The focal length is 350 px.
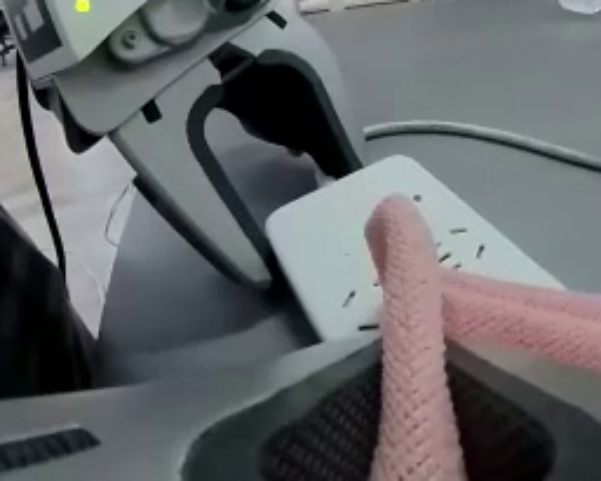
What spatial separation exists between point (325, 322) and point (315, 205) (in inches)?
2.34

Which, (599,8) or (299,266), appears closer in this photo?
(299,266)

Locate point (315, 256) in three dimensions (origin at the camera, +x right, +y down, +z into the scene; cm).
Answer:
(0.6, 0.7, 15.2)

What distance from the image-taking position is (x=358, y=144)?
19.0cm

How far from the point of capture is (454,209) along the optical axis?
0.148 metres

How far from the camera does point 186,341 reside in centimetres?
17.5

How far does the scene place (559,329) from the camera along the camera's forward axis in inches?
3.92

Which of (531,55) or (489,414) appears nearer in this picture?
(489,414)

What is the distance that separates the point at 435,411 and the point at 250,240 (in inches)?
4.08

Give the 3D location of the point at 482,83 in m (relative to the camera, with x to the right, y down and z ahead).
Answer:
(0.158, -0.138, 0.262)

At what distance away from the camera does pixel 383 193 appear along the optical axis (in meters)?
0.164

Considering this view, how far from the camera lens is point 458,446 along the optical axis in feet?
0.247

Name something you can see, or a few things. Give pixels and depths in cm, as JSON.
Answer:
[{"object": "white power strip", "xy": [334, 245], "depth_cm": 15.3}, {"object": "pink cloth", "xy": [412, 383], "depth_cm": 8.2}]

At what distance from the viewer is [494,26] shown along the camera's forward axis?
339 mm

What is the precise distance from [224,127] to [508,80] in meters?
0.257

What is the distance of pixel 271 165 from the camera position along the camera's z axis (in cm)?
24.6

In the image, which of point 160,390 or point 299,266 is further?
point 299,266

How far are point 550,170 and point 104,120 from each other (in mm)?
236
